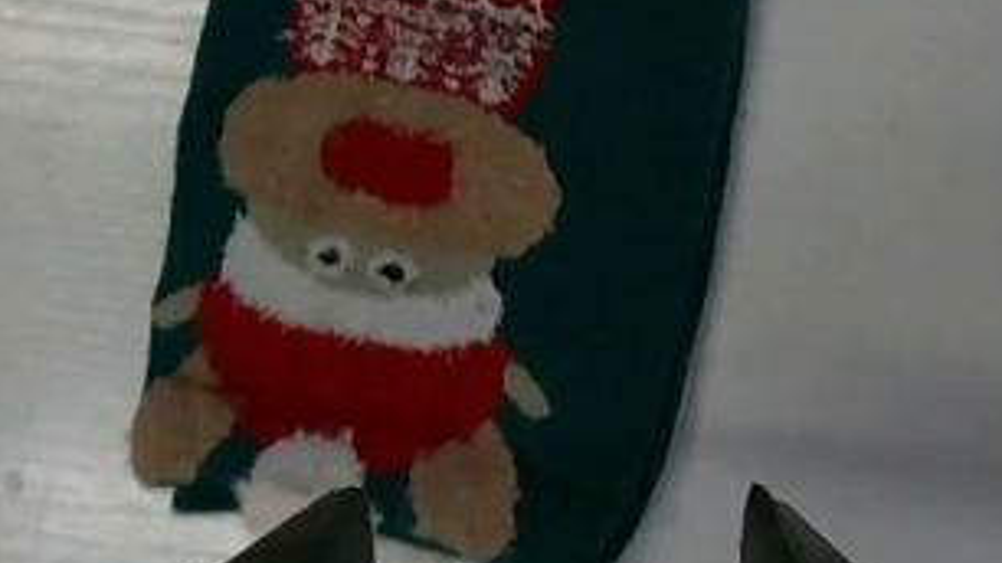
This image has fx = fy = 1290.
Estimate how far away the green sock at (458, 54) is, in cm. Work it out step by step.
Physical span ≈ 8.4 cm
Edge pixels: (211, 8), (735, 106)
Apparent span = √((735 − 211)² + (106 − 8)²) = 533 px
Distance from the camera = focal length × physical span ÷ apparent span = 1290 × 8.4 ÷ 533 = 20.3 cm
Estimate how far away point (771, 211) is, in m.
0.206
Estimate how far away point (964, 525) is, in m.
0.211
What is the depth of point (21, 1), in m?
0.218
